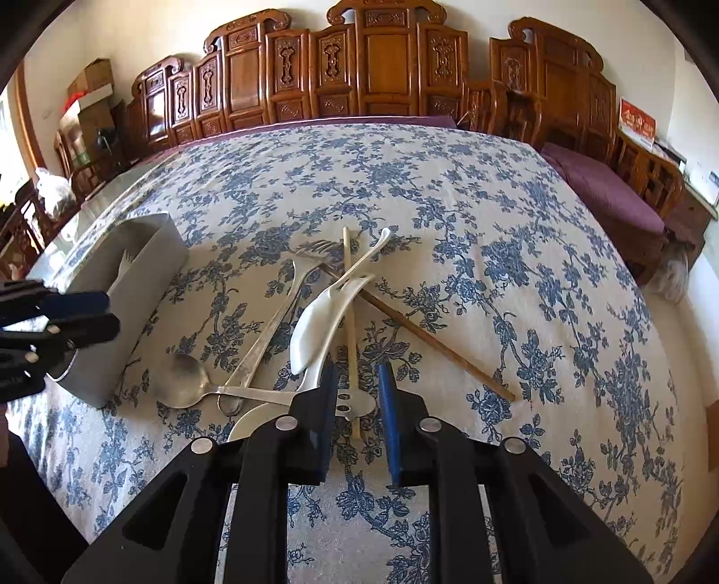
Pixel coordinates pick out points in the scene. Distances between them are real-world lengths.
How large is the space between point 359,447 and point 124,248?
358mm

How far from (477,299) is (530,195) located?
0.791 feet

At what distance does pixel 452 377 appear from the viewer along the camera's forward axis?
16.7cm

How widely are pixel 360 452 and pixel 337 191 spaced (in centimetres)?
28.8

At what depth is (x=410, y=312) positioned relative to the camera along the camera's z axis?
0.661 ft

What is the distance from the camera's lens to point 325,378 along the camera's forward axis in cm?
10.6

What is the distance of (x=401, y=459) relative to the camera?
0.07 m

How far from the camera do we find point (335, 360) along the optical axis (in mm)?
180

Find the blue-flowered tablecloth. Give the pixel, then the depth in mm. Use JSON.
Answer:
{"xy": [494, 216], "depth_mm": 277}

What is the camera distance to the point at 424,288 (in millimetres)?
215

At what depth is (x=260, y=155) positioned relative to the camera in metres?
0.45

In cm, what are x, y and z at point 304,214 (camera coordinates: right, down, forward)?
(-6.0, -9.9, 29.5)

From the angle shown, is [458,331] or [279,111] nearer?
[458,331]

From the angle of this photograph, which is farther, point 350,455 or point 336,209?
point 336,209

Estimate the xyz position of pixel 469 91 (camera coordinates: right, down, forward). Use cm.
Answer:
(42.0, -79.6, 75.2)

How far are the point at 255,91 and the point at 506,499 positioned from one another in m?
1.55

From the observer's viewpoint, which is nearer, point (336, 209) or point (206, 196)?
point (336, 209)

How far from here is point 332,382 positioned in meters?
0.10
